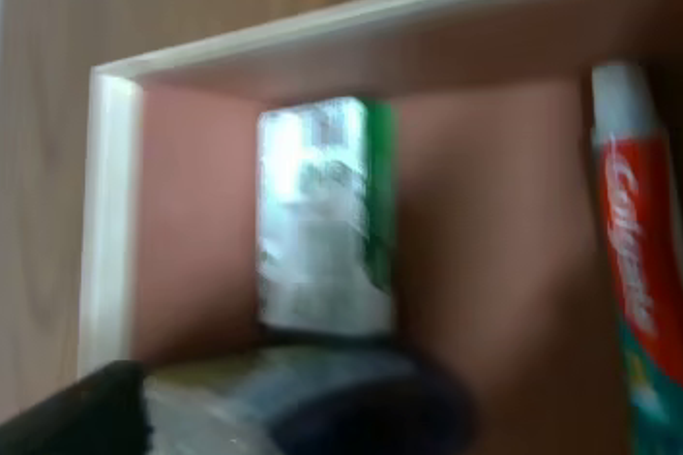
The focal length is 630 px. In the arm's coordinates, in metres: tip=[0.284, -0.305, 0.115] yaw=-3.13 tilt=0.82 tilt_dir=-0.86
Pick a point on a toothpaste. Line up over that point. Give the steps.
Toothpaste: at (678, 444)
Spot straight below the gripper: (612, 332)
Error right in the picture ≈ 0.015 m
Error up in the picture ≈ -0.029 m
Picture right, in the arm's axes = (cos(yaw), sin(yaw)) = (cos(-3.13), sin(-3.13)) = (-1.000, -0.012)
Picture up, in the arm's axes = (-sin(yaw), cos(yaw)) = (0.012, -1.000)
Move = error right * picture right + error up * picture up = 0.015 * (-1.000, -0.012) + (-0.029) * (0.012, -1.000) = (-0.015, 0.029) m
Target = tip + move = (0.284, -0.305) + (-0.015, 0.029) = (0.269, -0.276) m
Distance to move = sqrt((-0.015)^2 + 0.029^2) = 0.033 m
Lined up to begin with (within 0.02 m)? 0.033 >= 0.02, so no
